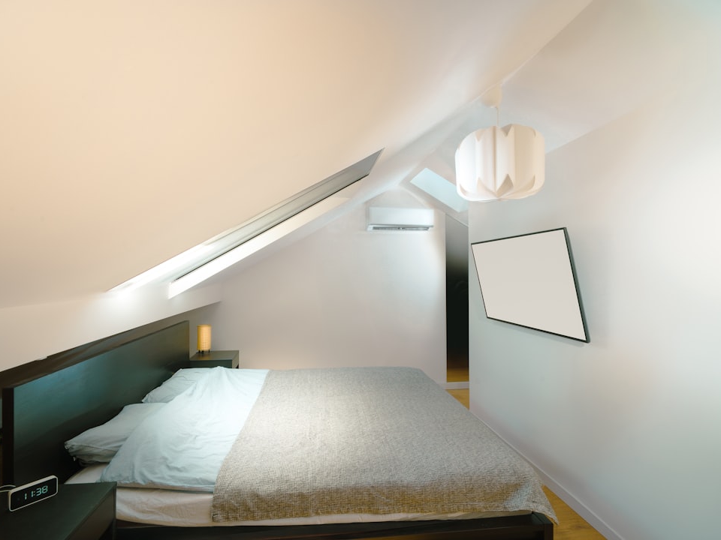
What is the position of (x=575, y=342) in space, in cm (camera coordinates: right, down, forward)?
(142, 48, 253)

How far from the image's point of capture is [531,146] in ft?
6.18

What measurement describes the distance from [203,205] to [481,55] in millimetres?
1124

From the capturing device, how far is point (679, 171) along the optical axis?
73.1 inches

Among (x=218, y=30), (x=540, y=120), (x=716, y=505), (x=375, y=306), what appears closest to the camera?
(x=218, y=30)

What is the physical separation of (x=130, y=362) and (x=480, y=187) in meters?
2.40

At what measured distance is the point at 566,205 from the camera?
2.61 meters

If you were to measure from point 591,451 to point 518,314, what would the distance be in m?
1.03

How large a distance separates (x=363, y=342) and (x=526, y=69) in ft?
11.4

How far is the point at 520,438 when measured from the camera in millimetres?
3146

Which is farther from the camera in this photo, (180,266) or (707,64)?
(180,266)

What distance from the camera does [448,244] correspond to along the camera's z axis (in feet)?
16.9

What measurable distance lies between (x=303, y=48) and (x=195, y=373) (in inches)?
115

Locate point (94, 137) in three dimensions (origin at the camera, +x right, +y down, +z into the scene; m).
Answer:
(-0.41, -0.21, 0.57)

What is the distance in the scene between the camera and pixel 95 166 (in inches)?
25.8

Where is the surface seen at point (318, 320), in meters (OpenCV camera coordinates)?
(-0.55, 0.64, 4.75)

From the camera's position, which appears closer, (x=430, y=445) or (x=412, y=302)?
(x=430, y=445)

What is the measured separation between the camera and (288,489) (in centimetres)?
164

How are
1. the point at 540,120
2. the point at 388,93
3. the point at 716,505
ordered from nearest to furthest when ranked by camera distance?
the point at 388,93 < the point at 716,505 < the point at 540,120

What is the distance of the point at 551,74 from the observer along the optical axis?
7.10 ft

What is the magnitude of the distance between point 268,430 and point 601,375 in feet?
6.63

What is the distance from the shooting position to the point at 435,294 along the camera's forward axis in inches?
197

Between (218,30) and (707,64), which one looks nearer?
(218,30)
